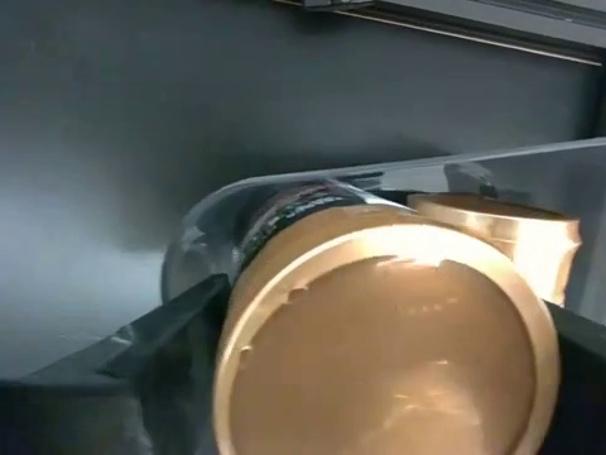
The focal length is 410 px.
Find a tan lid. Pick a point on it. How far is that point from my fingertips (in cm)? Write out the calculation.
Where the fingertips would meet: at (359, 295), depth ~ 10.9 cm
Tan lid: at (388, 355), depth ~ 7.0 cm
Forward = object depth - fingertip depth = 7.0 - 10.9 = -3.9 cm
Right of the fingertips ~ 0.1 cm
Down from the fingertips ~ 0.4 cm
Distance = sqrt(forward**2 + right**2 + down**2) = sqrt((-3.9)**2 + 0.1**2 + 0.4**2) = 3.9 cm
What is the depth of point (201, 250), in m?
0.166
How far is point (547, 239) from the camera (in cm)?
13.6
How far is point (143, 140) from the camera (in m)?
0.163
